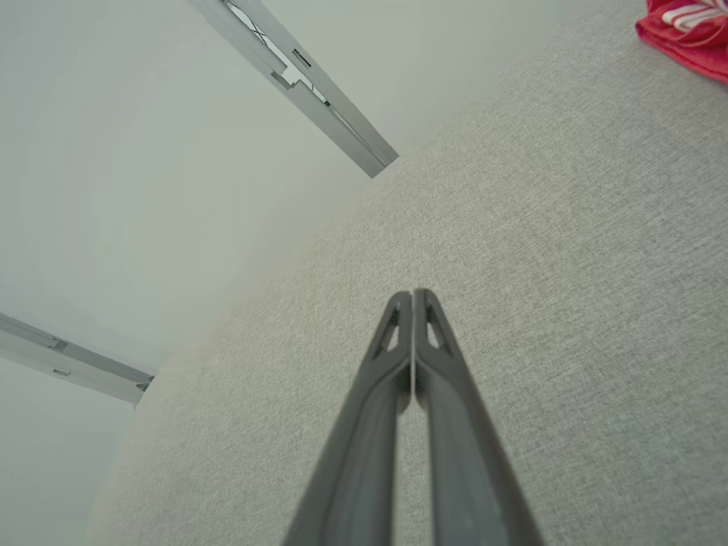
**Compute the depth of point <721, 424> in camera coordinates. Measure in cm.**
11.5 centimetres

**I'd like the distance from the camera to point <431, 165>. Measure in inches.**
13.6 inches

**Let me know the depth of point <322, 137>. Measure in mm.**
720 millimetres

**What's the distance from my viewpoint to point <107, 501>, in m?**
0.484 metres

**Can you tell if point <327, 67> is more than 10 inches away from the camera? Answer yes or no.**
Yes

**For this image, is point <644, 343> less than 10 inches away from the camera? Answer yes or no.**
Yes

